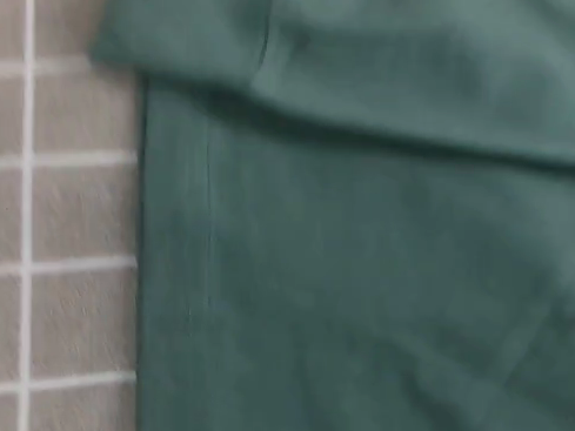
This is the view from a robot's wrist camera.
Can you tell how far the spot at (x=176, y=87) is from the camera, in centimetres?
The depth is 37 centimetres.
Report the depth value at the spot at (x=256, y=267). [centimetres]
About 33 centimetres.
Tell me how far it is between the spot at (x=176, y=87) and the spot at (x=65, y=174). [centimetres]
Roughly 5 centimetres in a straight line.
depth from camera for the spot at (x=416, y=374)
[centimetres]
Somewhere near 31 centimetres.
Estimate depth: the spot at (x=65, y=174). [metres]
I'd estimate 0.35 metres.
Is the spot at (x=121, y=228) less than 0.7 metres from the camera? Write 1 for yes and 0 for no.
1
